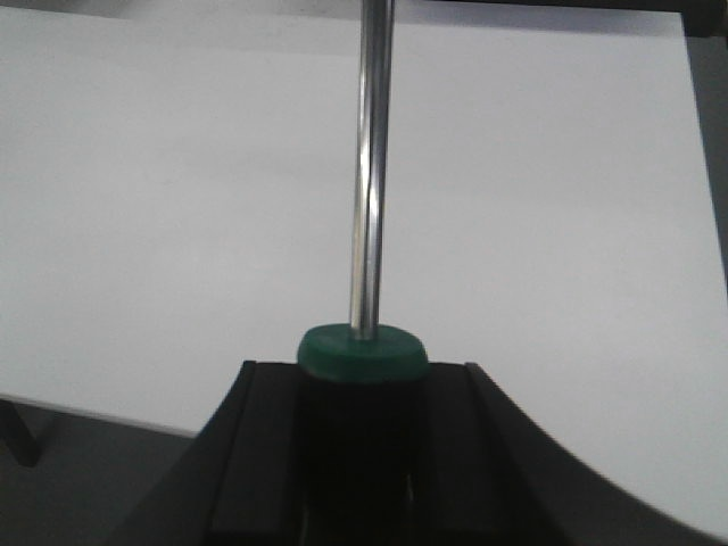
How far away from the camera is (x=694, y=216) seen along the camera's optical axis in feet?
1.875

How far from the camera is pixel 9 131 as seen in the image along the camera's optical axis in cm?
72.4

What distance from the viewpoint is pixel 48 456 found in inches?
44.18

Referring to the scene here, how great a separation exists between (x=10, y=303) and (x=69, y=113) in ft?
0.964

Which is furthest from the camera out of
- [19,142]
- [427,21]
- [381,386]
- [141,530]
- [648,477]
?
[427,21]

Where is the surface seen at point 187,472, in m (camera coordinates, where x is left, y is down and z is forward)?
(0.025, 0.031, 0.079)

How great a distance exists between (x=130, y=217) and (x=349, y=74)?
0.333 m

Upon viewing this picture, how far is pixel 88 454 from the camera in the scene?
1.121m

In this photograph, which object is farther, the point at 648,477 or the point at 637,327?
the point at 637,327

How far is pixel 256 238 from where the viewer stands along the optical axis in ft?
1.937

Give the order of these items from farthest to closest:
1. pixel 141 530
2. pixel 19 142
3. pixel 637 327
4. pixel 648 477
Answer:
pixel 19 142, pixel 637 327, pixel 648 477, pixel 141 530

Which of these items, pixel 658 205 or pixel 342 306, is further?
pixel 658 205

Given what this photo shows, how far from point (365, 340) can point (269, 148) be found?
594 millimetres

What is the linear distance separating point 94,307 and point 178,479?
0.530 m

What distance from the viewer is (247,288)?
21.76 inches

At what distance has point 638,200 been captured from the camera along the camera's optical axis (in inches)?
23.18

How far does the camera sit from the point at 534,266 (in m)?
0.547

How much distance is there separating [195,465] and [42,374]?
51.2cm

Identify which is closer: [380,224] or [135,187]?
[380,224]

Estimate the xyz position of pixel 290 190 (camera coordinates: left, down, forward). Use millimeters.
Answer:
(82, -70, 630)

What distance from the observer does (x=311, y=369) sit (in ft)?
0.341

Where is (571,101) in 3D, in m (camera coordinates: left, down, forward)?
(-0.253, -0.185, 0.690)

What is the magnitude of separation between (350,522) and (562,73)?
0.727 meters
